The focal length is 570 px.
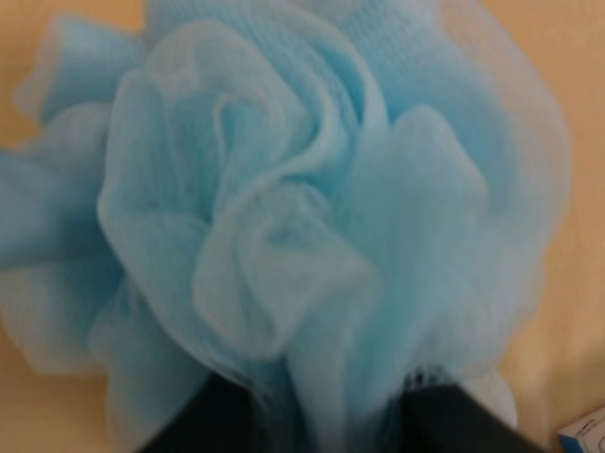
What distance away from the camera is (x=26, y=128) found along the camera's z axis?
8.75 inches

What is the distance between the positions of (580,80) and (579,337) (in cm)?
11.6

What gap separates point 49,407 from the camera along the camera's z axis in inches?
8.02

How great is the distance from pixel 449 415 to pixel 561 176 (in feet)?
0.62

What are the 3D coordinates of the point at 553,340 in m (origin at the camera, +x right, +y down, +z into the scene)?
(0.100, 0.046, 0.235)

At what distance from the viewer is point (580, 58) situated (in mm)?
267

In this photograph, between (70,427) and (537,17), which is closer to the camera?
(70,427)

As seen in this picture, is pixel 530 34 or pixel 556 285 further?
pixel 530 34

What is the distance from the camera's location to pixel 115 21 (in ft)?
0.78

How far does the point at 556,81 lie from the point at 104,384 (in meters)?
0.23

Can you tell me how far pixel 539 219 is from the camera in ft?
0.80

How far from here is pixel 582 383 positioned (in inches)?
9.18

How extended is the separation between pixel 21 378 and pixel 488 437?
175mm

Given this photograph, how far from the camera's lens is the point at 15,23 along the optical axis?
0.758 feet

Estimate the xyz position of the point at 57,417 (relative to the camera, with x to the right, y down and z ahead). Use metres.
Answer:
(-0.087, 0.066, 0.203)

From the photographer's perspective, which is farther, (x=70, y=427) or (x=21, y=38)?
(x=21, y=38)

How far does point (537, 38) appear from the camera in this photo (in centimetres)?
26.6

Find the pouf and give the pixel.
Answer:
[312, 217]
